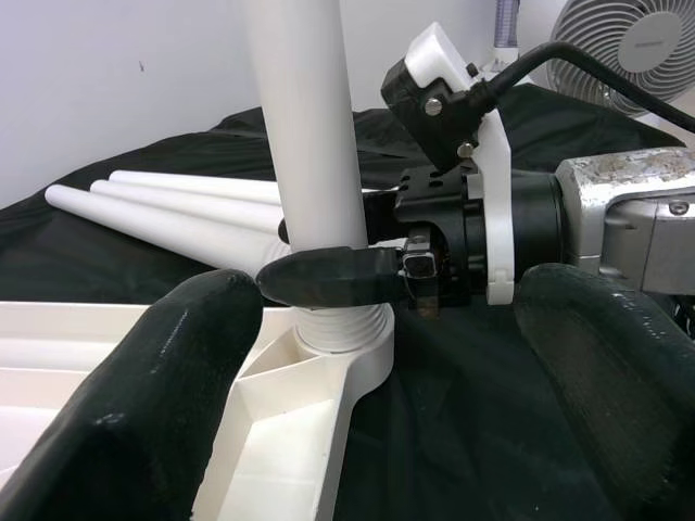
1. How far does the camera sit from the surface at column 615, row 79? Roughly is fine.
177 millimeters
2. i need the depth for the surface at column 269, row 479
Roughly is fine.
187 millimeters
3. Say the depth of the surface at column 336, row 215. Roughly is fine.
194 millimeters
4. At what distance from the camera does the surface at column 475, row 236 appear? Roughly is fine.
174 millimeters
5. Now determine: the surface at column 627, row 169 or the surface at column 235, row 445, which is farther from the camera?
the surface at column 235, row 445
